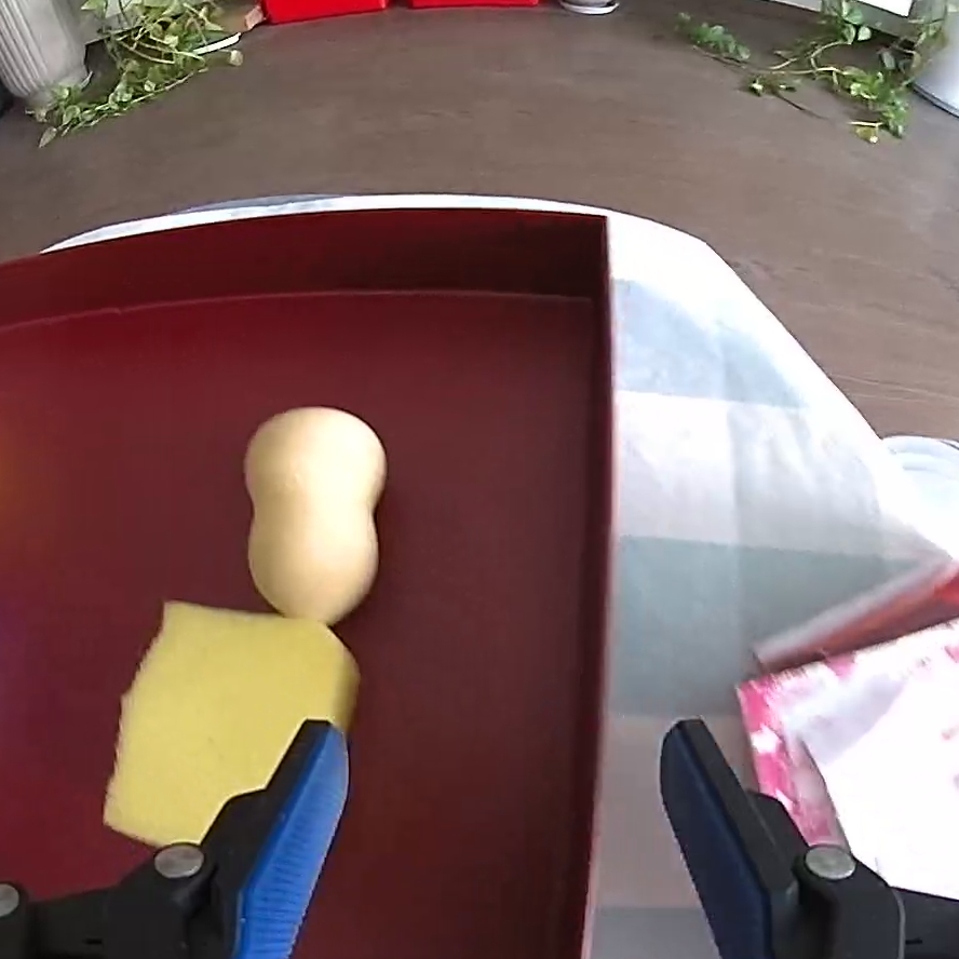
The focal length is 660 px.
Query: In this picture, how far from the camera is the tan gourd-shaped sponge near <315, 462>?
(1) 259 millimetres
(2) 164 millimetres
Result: (2) 164 millimetres
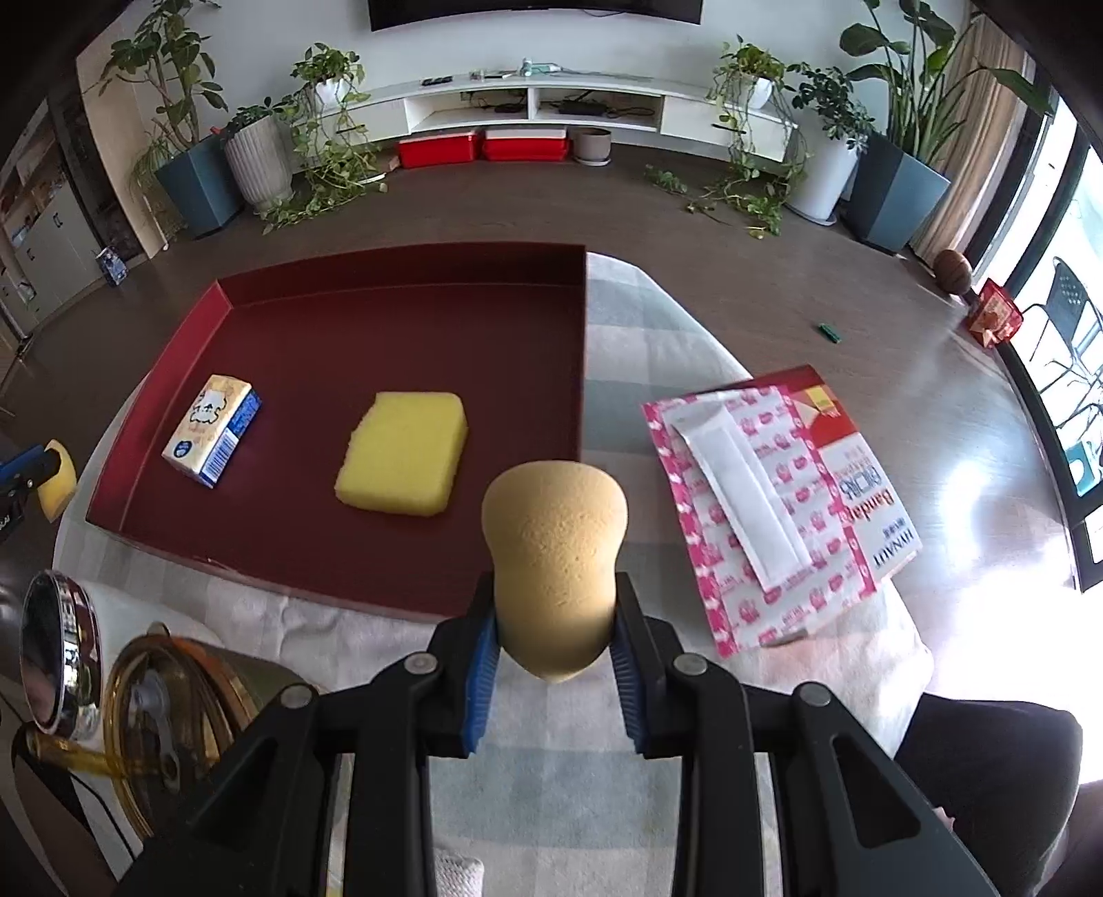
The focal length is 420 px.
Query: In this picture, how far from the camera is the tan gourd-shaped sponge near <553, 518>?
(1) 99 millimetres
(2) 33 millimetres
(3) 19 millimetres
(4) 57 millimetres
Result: (1) 99 millimetres
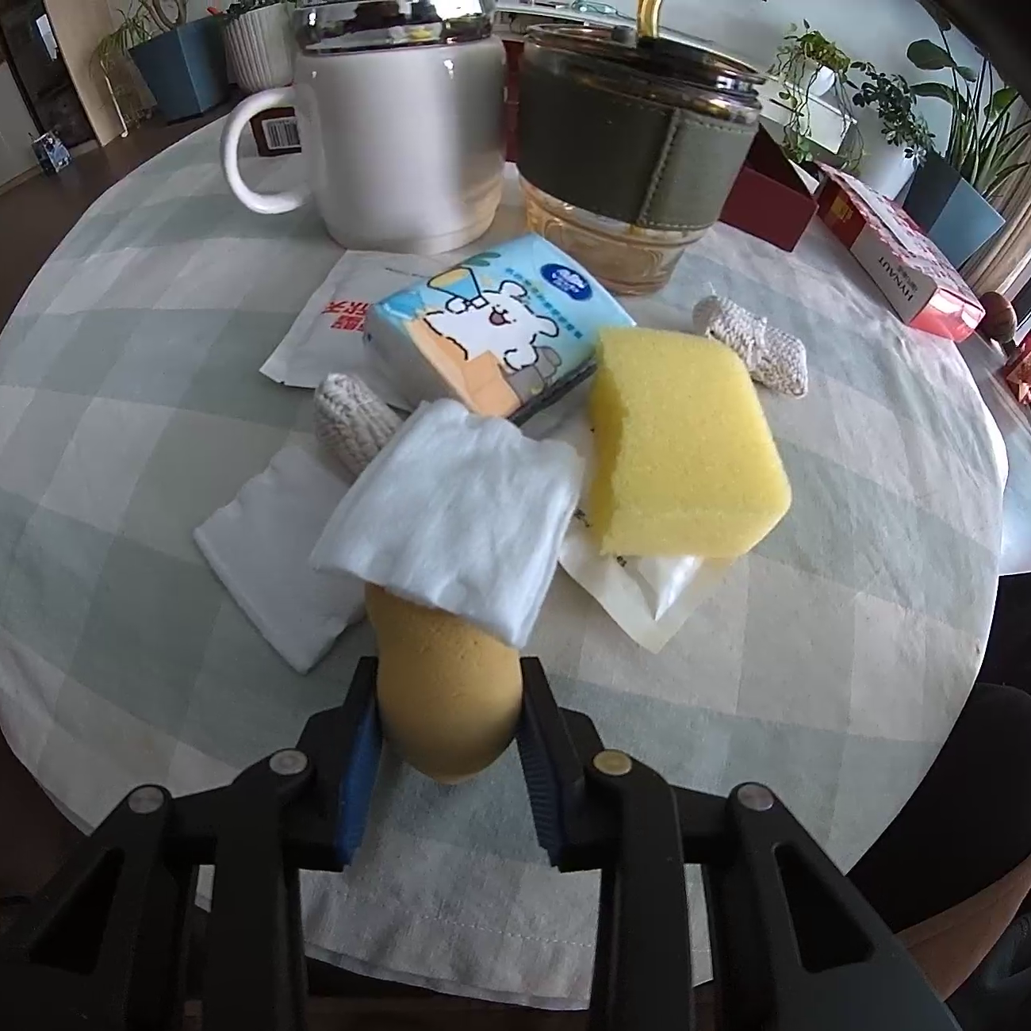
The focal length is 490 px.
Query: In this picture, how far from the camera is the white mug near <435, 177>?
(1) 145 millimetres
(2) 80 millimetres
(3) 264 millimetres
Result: (1) 145 millimetres
